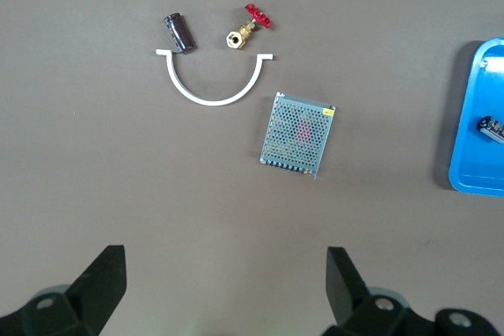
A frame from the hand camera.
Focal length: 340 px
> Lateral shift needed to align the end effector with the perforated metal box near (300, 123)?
It comes to 9.9 cm to the right.
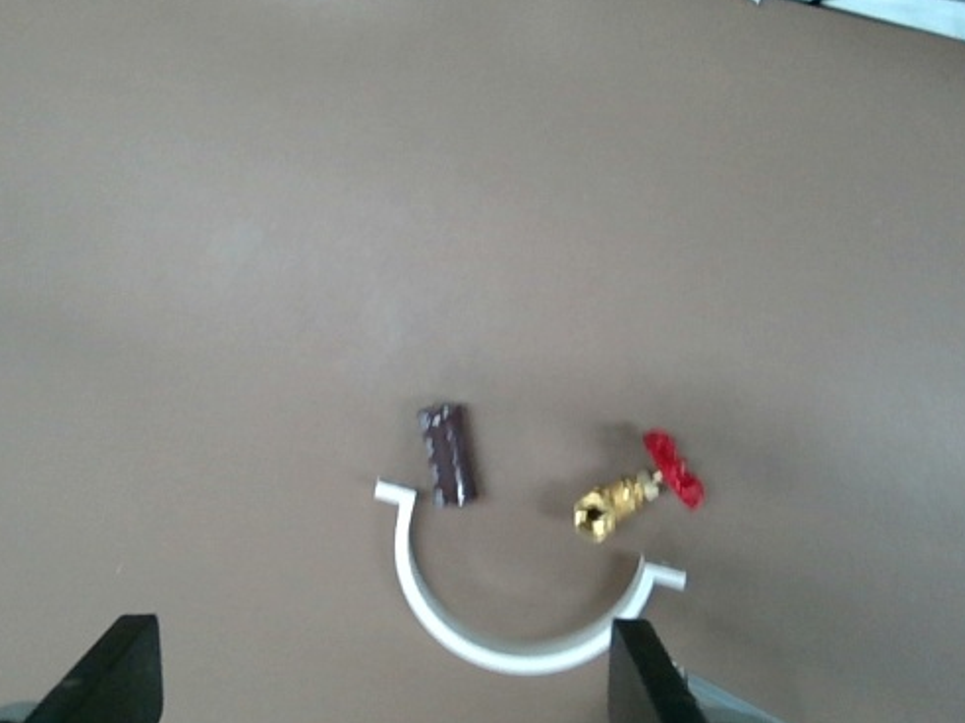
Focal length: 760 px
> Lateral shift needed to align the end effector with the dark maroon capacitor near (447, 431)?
It comes to 1.9 cm to the right.
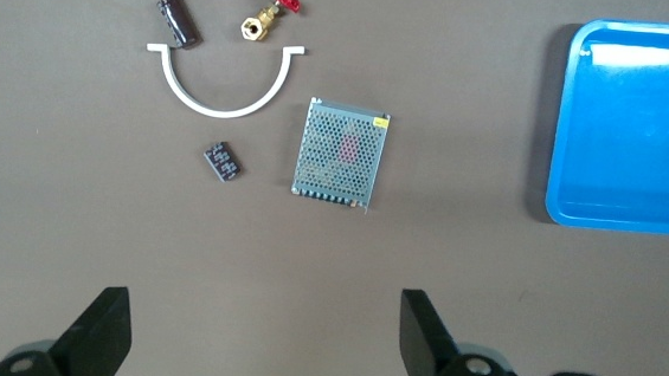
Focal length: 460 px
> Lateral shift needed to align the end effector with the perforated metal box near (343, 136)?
It comes to 7.2 cm to the right.
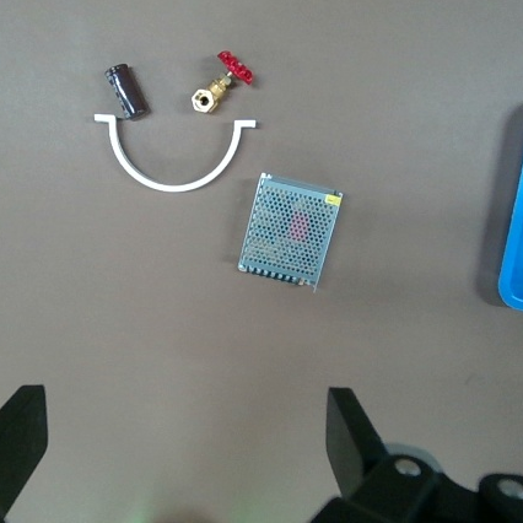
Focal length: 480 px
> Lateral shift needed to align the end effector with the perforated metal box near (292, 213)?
It comes to 10.3 cm to the right.
